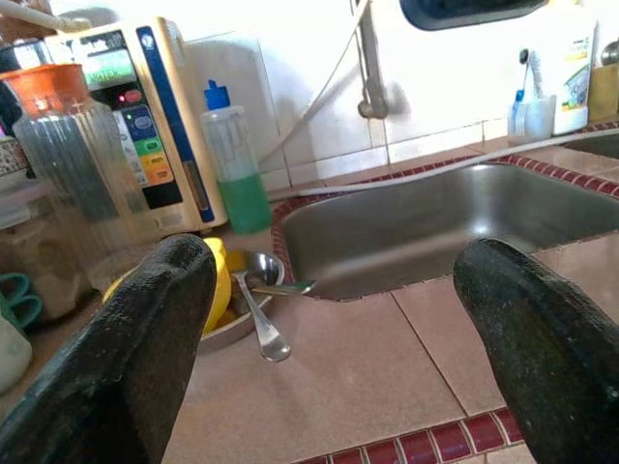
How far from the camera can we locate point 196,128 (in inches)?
19.34

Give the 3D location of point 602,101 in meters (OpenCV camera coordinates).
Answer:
(0.534, -0.238, 0.725)

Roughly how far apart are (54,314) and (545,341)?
45.8cm

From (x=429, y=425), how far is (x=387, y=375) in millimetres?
46

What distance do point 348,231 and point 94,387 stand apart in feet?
2.058

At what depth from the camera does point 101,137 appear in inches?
16.14

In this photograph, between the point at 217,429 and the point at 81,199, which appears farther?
the point at 81,199

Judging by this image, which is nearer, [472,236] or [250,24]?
[250,24]

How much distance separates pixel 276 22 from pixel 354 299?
0.490 meters

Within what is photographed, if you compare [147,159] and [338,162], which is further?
[338,162]

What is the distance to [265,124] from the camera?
677 mm

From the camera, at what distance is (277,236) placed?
0.527m

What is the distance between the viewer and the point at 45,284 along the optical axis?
0.390 metres

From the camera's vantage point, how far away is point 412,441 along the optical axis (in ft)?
0.713

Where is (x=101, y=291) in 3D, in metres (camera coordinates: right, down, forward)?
(-0.244, 0.071, 0.444)

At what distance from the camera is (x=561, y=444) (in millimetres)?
66

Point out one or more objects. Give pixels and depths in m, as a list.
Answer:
- small metal plate (233,328): 0.314 m

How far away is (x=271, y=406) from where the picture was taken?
25.9 cm
